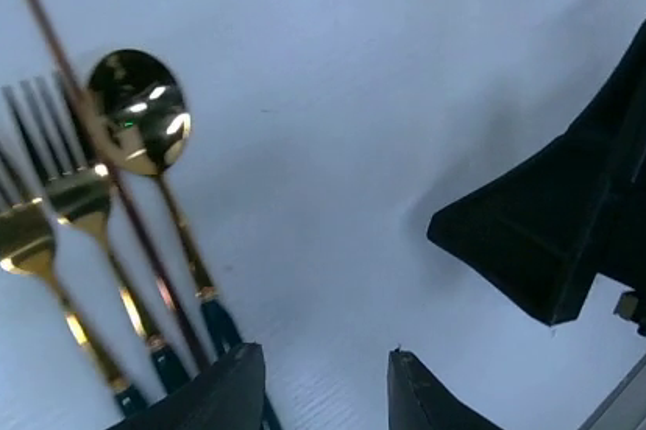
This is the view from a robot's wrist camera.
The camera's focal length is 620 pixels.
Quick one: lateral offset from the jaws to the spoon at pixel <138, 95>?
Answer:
Estimate: 0.075 m left.
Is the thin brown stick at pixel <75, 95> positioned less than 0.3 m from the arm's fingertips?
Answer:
Yes
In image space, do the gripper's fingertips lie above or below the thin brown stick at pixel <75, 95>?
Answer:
The gripper's fingertips appear below the thin brown stick at pixel <75, 95> in the photo.
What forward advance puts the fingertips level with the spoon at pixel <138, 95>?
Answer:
0.127 m or so.
